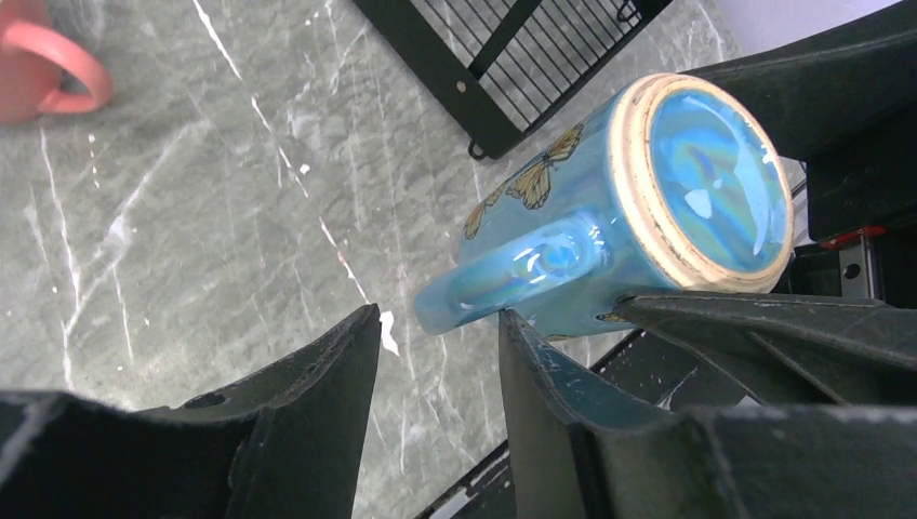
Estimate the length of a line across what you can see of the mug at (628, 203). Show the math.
Real span ≈ 12.9 cm
Endpoints: (459, 249), (779, 164)
Span in the image = sqrt((779 - 459)^2 + (249 - 164)^2) = 331 px
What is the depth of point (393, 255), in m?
0.356
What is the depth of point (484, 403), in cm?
36.3
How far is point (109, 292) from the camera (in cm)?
27.8
